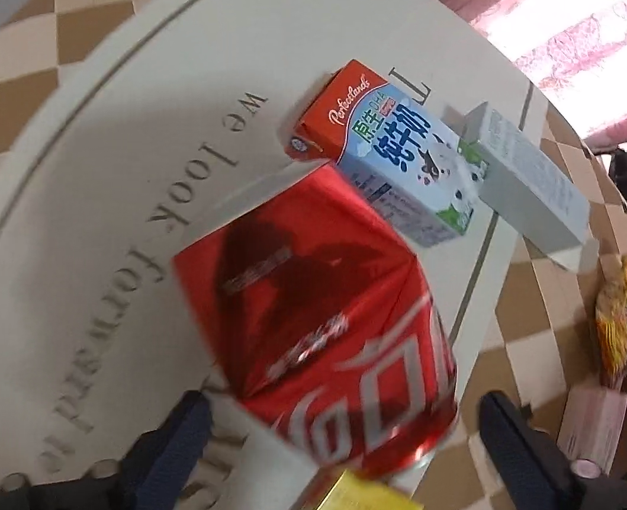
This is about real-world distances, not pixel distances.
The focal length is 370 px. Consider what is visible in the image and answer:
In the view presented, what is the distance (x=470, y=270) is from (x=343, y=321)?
115 millimetres

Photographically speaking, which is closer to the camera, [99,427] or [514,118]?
[99,427]

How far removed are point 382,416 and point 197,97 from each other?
159 millimetres

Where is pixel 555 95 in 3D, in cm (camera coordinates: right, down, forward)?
(57.2, -40.9, 67.8)

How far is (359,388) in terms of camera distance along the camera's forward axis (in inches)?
4.09

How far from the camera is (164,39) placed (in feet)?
0.518

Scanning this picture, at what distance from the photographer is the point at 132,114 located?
14.8cm

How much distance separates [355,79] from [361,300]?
0.107 meters

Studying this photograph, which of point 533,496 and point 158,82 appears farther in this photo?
point 158,82

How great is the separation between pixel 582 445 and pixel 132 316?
277mm

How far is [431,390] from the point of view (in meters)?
0.105

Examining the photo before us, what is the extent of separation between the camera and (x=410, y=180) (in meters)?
0.149

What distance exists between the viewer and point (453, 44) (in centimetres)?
21.9

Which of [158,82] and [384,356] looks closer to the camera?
[384,356]

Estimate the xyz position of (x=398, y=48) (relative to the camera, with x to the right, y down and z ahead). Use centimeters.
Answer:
(5.1, -13.3, 20.1)

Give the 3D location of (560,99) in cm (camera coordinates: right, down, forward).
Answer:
(59.2, -40.5, 68.5)

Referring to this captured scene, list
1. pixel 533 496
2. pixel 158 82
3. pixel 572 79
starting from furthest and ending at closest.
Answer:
pixel 572 79
pixel 158 82
pixel 533 496

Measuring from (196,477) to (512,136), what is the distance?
232 millimetres

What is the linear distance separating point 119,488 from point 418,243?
6.43 inches

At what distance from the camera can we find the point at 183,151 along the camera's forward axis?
15.3 cm

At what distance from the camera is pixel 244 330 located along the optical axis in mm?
104

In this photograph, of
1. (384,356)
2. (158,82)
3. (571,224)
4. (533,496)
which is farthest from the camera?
(571,224)

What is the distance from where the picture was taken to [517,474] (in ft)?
0.227
